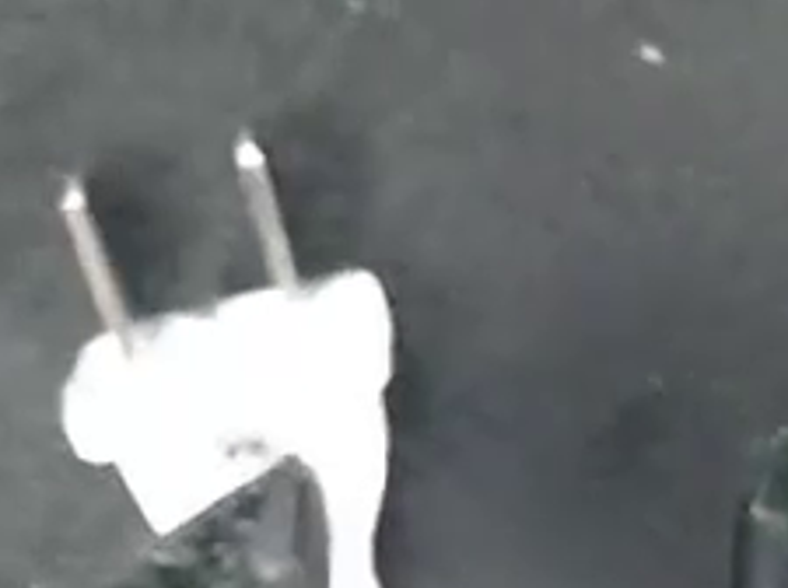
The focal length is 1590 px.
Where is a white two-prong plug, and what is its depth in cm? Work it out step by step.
Pixel: (183, 400)
Edge pixels: (76, 450), (387, 438)
Apparent size = √((387 - 76)² + (450 - 438)²) = 311 px
Actual size ≈ 2.4 cm
Depth = focal length · actual size / apparent size = 1590 · 2.4 / 311 = 12.3 cm
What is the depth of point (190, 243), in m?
0.118
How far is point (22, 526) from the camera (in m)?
0.126
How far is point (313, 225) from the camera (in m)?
0.118
